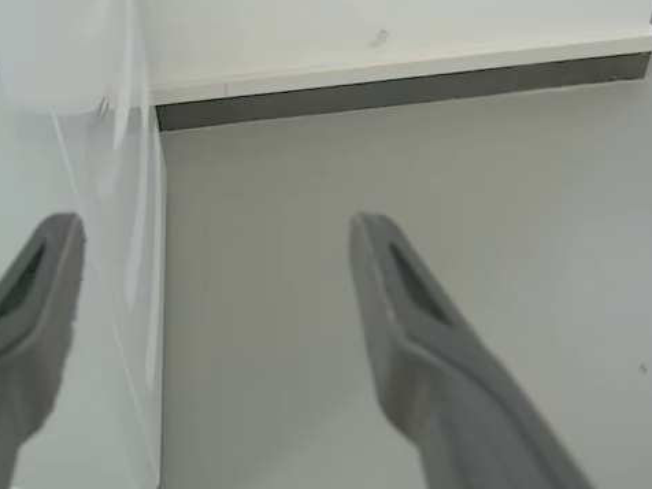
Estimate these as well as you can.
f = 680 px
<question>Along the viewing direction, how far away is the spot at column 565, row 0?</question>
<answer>918 millimeters</answer>
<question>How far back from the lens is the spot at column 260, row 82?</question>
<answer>931 millimeters</answer>
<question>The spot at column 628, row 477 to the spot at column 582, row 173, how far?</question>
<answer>403 millimeters</answer>
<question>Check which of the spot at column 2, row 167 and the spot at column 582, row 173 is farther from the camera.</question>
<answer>the spot at column 582, row 173</answer>
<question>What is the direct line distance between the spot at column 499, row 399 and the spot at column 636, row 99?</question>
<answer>1022 millimeters</answer>
